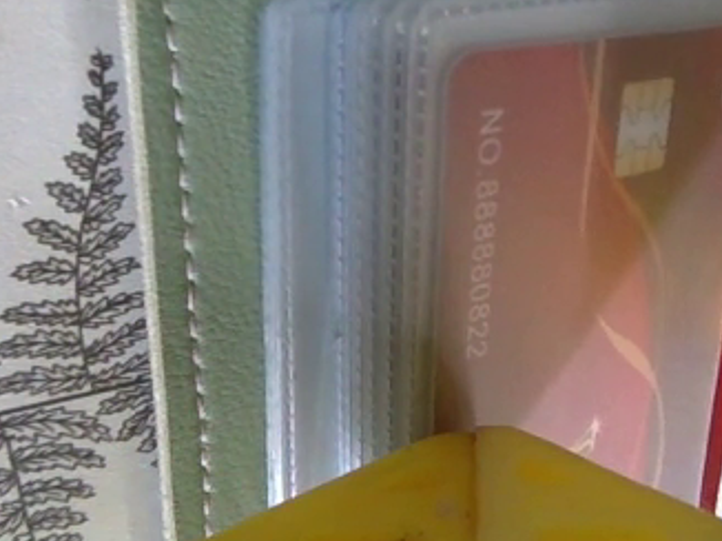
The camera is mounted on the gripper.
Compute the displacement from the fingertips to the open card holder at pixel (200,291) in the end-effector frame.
left: 2.8 cm, then up: 2.3 cm, then forward: 0.2 cm
